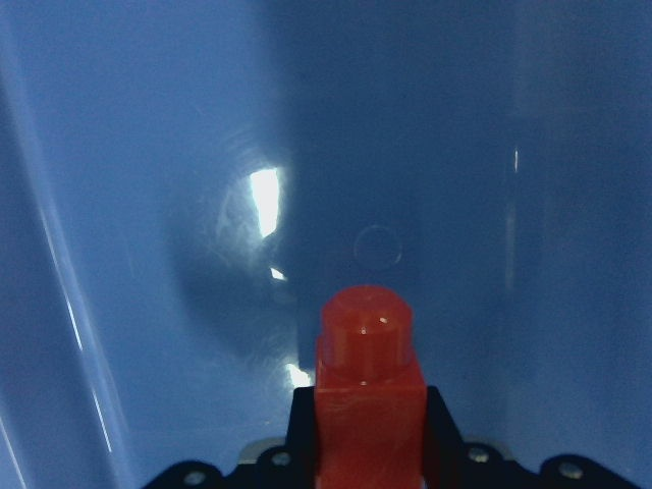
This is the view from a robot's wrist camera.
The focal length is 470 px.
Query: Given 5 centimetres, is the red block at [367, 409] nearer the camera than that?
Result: nope
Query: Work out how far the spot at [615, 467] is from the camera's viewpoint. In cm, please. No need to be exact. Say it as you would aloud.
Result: nineteen centimetres
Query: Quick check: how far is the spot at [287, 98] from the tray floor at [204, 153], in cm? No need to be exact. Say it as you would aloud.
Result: three centimetres
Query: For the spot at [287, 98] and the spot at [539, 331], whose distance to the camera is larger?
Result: the spot at [539, 331]
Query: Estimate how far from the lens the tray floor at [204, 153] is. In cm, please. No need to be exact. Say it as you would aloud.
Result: fifteen centimetres
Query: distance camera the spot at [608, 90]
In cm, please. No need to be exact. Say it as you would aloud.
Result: fifteen centimetres
